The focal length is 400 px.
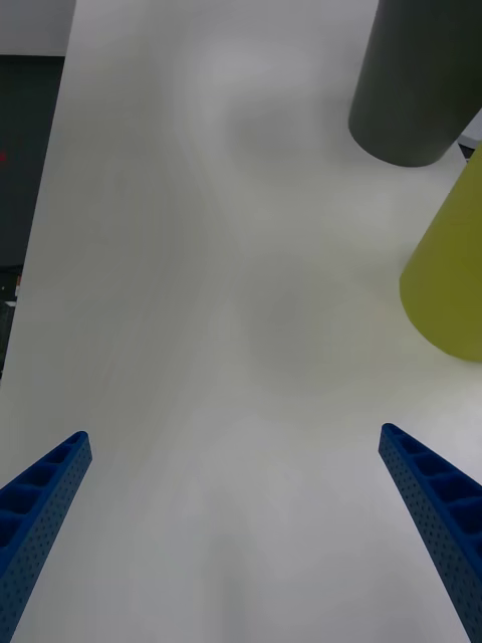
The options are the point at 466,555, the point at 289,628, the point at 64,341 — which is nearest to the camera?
the point at 466,555

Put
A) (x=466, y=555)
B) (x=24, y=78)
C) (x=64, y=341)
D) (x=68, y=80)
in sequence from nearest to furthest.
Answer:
(x=466, y=555) < (x=64, y=341) < (x=68, y=80) < (x=24, y=78)

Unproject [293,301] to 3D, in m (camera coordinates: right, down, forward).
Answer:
(0.064, -0.025, 0.445)

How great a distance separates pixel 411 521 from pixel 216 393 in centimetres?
21.6

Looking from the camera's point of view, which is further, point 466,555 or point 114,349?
point 114,349

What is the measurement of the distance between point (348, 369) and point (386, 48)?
0.39m

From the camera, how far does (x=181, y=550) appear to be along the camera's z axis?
0.31 meters

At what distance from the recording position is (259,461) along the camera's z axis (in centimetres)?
35.7

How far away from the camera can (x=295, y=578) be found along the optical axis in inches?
12.62

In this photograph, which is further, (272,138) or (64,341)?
(272,138)

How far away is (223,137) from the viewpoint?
558mm

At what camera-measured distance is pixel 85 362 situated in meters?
0.37

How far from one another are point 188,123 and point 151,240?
222 mm

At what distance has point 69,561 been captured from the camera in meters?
0.29

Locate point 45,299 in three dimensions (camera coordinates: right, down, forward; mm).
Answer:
(-191, -25, 393)

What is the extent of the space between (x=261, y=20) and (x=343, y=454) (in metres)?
0.77

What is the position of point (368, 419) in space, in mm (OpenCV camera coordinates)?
(132, 96, 398)

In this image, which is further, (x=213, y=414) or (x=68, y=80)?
(x=68, y=80)

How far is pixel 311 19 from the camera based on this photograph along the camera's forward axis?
74.1 cm

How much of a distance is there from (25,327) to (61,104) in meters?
0.34

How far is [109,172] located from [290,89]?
34.1 centimetres

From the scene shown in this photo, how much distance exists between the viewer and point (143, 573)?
30.0cm

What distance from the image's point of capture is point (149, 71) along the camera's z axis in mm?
596
